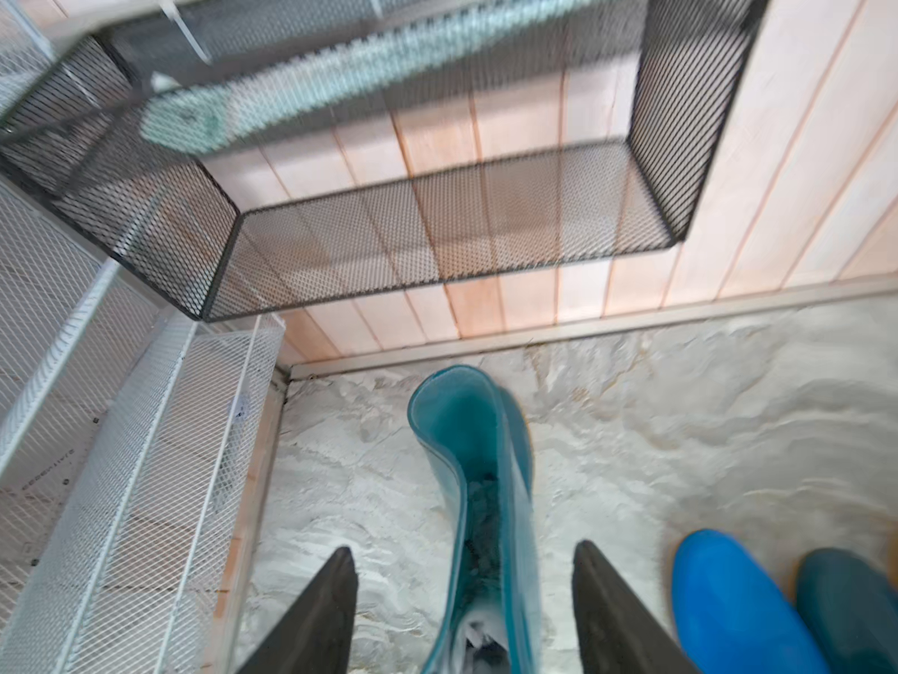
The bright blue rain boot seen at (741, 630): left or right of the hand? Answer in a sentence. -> In the photo, the bright blue rain boot seen at (741, 630) is found to the right of the gripper.
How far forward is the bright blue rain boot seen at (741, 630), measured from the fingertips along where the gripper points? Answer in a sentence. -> For the fingertips to be even with the bright blue rain boot seen at (741, 630), the arm must advance 10.2 cm.
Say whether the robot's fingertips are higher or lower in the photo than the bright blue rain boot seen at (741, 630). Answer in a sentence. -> The robot's fingertips are higher in the photo.
